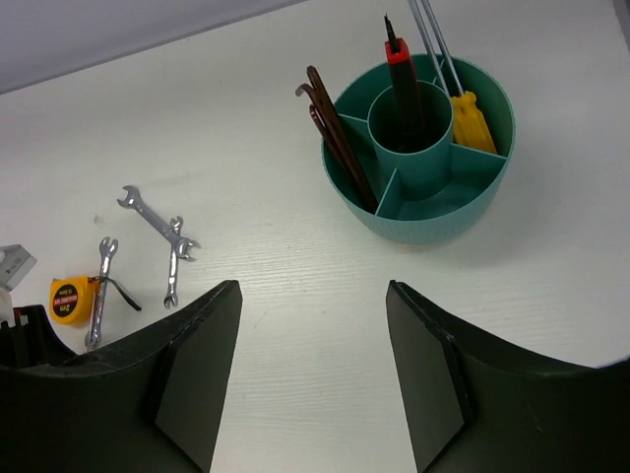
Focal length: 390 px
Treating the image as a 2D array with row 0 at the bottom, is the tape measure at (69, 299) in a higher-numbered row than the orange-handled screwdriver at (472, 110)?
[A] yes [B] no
B
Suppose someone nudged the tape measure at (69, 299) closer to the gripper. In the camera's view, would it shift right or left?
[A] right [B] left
A
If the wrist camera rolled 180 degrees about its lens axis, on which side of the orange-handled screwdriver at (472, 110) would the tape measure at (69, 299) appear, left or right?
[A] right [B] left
A
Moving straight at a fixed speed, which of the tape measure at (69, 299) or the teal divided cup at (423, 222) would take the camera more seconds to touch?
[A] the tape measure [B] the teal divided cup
A
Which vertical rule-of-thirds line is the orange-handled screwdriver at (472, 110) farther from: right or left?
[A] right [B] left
B
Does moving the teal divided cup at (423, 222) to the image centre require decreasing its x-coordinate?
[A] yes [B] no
A
